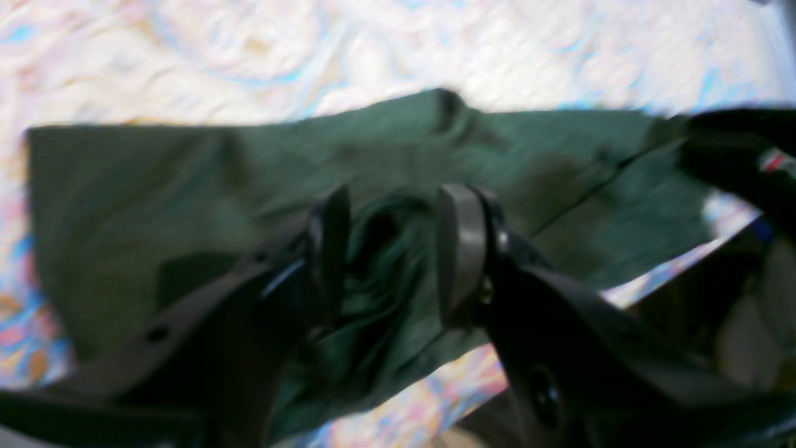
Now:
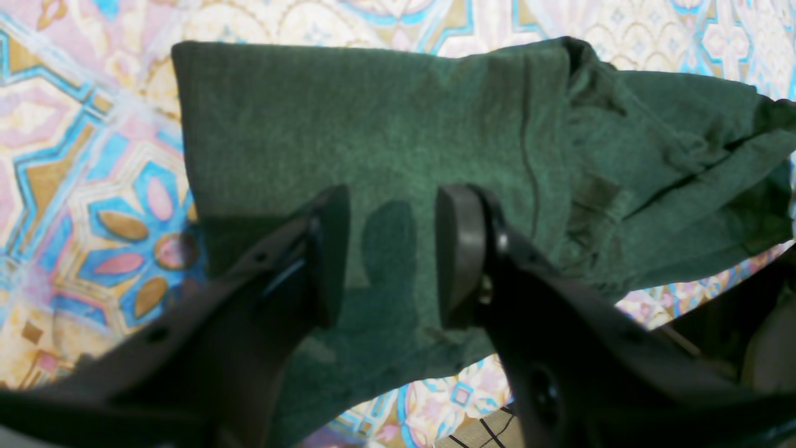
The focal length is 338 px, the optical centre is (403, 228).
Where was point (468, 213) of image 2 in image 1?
on the gripper
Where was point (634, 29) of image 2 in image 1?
[511, 73]
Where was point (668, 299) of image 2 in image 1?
hidden
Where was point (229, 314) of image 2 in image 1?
on the gripper
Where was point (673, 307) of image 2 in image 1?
hidden
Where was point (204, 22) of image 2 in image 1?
[63, 97]
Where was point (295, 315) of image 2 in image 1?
on the gripper
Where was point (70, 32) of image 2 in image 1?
out of view
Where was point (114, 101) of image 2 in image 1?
out of view
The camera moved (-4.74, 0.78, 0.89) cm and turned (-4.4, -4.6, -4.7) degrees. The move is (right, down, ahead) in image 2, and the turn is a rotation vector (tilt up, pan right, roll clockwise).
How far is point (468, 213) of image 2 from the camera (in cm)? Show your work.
In image 1: it moves with the camera, so can't triangulate
Depth by eye ≈ 9.2 cm
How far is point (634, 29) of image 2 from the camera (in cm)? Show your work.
In image 1: (511, 73)
Lens distortion: small
Corrected for the turn = (511, 73) rotated by (4.4, 4.6, 4.7) degrees = (561, 46)
Parallax in x = 561 - 634 = -73 px
Pixels from centre = 561 - 403 = 158 px
Depth = (focal length × move right - pixels from centre × move ahead) / parallax = (338 × (-4.74) - 158 × 0.89) / (-73) = (-1602.12 - 140.62) / (-73) = -1742.74 / (-73) = 23.9 cm
